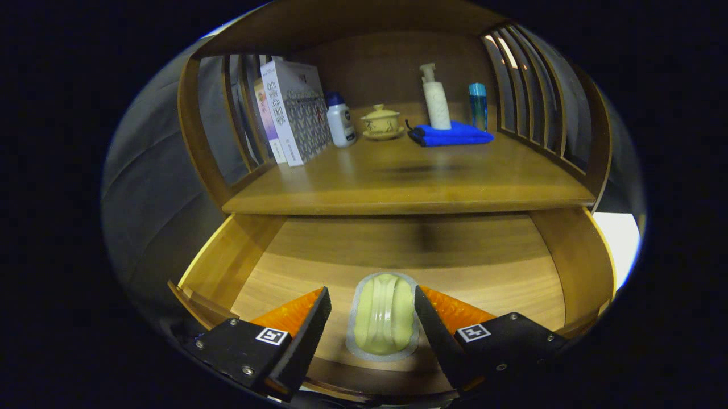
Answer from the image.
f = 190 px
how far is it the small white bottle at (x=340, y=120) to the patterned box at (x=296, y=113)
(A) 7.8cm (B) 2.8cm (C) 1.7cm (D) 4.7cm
(A)

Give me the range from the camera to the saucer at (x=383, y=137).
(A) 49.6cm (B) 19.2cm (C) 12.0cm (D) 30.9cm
(D)

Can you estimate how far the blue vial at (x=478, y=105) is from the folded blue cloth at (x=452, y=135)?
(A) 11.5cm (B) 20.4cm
(A)

